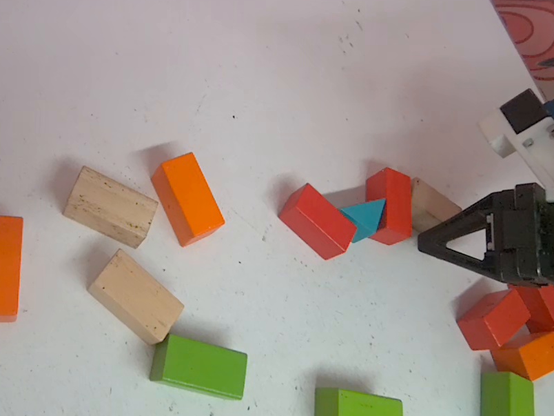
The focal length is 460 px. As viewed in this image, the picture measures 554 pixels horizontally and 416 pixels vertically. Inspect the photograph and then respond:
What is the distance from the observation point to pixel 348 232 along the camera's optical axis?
41.0cm

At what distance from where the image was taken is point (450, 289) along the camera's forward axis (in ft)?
1.61

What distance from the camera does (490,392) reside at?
1.508ft

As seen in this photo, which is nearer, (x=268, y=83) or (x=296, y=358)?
(x=296, y=358)

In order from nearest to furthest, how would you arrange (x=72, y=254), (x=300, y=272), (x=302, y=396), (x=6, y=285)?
(x=6, y=285) → (x=72, y=254) → (x=302, y=396) → (x=300, y=272)

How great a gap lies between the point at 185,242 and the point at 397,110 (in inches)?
11.93

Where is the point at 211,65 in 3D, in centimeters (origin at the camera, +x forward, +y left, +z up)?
(43.2, 6.4, 12.5)

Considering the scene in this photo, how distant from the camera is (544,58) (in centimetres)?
76.6

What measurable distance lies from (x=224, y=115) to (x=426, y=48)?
0.31 meters

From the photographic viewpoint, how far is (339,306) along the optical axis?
16.44 inches

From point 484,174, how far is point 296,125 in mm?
248

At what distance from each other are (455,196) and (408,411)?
8.93 inches

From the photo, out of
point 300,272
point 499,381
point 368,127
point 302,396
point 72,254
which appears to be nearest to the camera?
point 72,254

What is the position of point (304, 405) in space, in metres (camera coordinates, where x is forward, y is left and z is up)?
(0.371, -0.018, -0.144)

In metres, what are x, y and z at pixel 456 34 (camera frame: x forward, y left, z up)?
(0.653, -0.223, 0.211)

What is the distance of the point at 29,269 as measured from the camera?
0.962ft

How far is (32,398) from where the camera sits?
271mm

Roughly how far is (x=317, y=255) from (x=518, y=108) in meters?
0.20

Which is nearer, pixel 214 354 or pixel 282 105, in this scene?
pixel 214 354

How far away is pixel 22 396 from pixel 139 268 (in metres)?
0.10

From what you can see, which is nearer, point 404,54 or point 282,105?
point 282,105

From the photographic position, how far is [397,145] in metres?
0.52

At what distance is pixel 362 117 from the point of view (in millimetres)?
511
